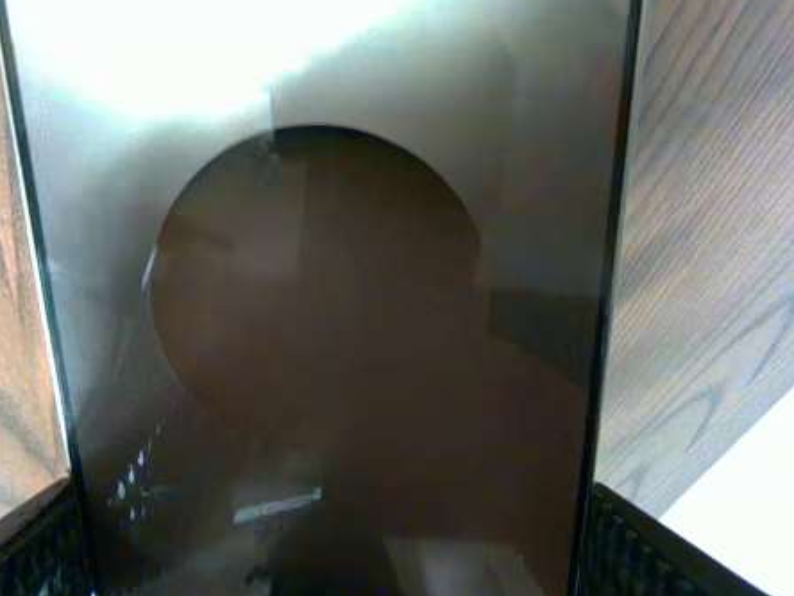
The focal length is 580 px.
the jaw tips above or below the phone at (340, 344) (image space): Below.
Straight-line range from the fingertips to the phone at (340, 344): 33 millimeters.
